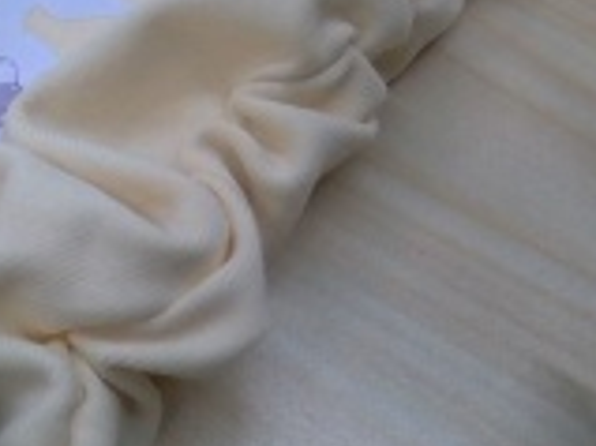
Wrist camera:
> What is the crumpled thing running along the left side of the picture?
A bunched-up cream cloth
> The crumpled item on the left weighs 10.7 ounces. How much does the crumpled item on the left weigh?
10.7 ounces
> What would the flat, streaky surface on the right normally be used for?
Resting things on
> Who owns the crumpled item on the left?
I can't tell from the photo who owns it.
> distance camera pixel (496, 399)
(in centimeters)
Approx. 11.2 centimeters
